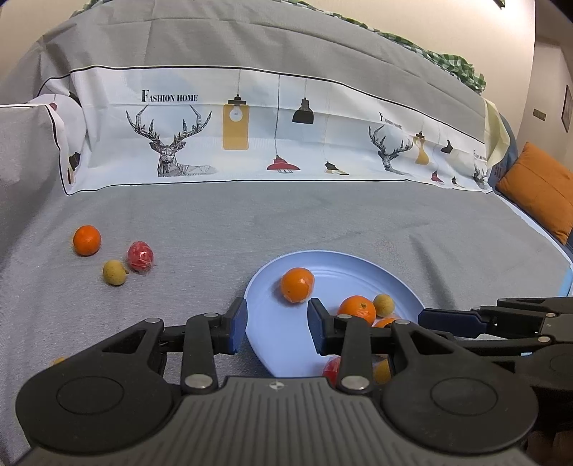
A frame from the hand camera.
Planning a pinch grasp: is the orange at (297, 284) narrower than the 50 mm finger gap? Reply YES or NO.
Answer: YES
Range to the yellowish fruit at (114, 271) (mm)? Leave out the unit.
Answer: 233
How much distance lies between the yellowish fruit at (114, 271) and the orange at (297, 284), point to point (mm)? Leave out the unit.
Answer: 188
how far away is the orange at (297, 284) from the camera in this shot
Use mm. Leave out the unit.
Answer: 259
